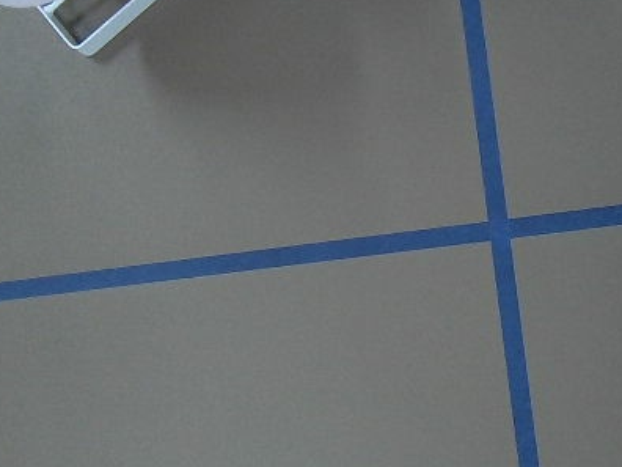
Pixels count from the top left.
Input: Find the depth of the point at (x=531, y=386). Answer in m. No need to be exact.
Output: Close to 0.36 metres.
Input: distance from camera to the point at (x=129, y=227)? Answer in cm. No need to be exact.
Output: 40 centimetres or so.
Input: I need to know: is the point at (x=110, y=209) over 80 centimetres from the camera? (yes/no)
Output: No
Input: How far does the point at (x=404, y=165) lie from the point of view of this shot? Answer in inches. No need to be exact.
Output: The depth is 15 inches.
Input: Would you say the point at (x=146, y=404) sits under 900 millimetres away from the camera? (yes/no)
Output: Yes
